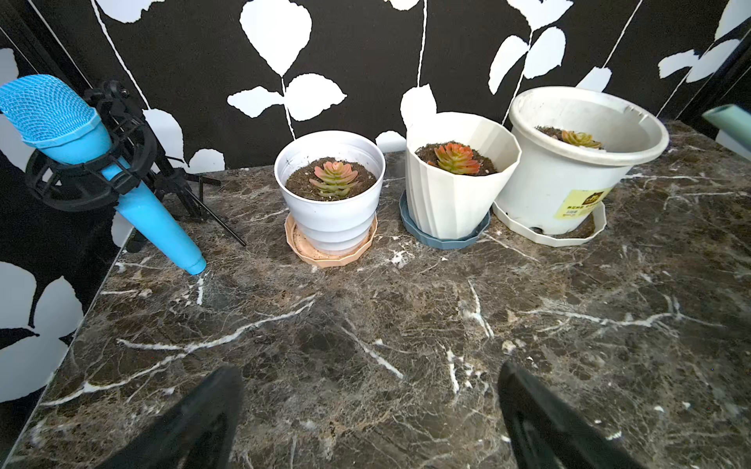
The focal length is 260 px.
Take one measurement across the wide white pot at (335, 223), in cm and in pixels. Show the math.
Real size ≈ 14.6 cm
Edges: (312, 244), (338, 131)
Size in the image = √((338 − 312)² + (244 − 131)²) = 116 px
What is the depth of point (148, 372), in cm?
28.2
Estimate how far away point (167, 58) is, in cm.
39.0
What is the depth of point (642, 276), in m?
0.346
